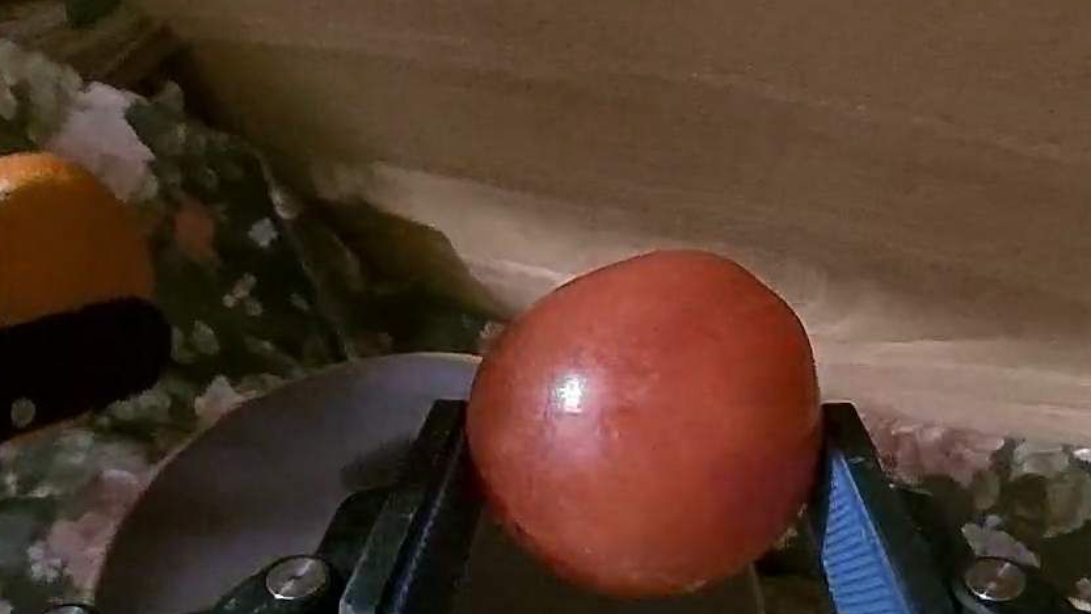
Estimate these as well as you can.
Input: If this image had been mistakenly mirrored left-to-right, on which side of the red round fruit at (643, 421) would the orange at (22, 238) appear, left or right?
Options: left | right
Output: right
Input: Does the orange at (22, 238) sit sideways between the red round fruit at (643, 421) and the image's left edge?
Options: yes | no
Output: yes
